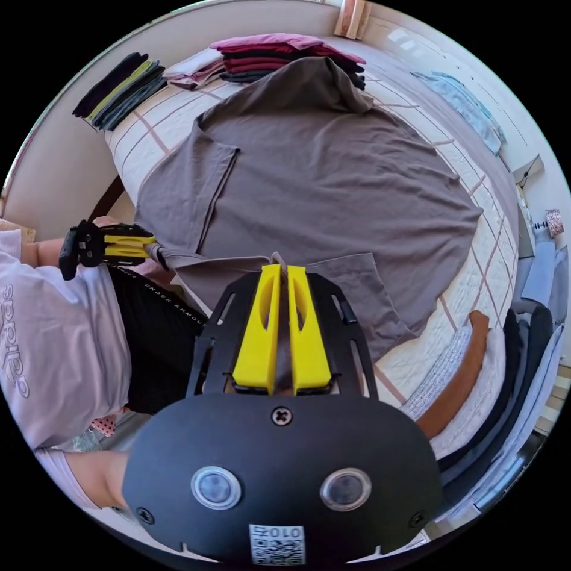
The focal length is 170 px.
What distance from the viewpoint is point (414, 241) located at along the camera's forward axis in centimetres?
25.8

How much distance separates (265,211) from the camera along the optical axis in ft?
0.830

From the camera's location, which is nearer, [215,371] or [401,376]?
[215,371]

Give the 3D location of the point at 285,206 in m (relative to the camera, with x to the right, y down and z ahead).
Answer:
(0.001, -0.127, 0.254)

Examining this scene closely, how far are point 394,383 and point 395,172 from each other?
424 millimetres

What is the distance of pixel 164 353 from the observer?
0.297 m

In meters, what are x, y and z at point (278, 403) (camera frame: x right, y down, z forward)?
(-0.002, 0.039, 0.047)

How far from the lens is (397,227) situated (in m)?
0.259

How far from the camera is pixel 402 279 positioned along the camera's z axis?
0.840ft

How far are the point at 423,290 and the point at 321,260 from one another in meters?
0.209

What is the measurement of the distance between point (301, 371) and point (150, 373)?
1.348ft

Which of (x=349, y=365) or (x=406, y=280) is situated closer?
(x=349, y=365)

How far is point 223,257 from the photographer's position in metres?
0.258

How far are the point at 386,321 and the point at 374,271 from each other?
0.281 ft

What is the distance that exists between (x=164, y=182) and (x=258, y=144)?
8.01 inches

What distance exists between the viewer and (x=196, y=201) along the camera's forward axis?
9.89 inches

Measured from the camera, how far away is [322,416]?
4.4 cm

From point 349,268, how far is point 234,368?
0.750ft

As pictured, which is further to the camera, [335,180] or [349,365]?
[335,180]

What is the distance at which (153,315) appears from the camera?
12.32 inches

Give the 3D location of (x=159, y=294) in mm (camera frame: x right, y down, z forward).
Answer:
(-318, 22, 355)
